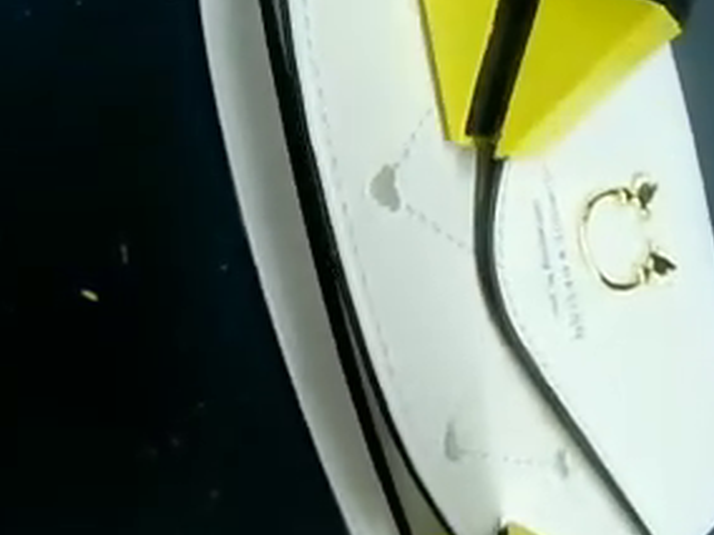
The camera is separated from the gold clasp near column 619, row 237 by 12 centimeters.
The camera is separated from the spot at pixel column 192, row 91 by 11 centimeters.
The camera is separated from the bag near column 373, row 207 by 10 centimeters.
The camera is separated from the spot at pixel column 348, row 277 by 10 centimeters.
The camera is separated from the spot at pixel column 431, row 36 by 10 centimeters.
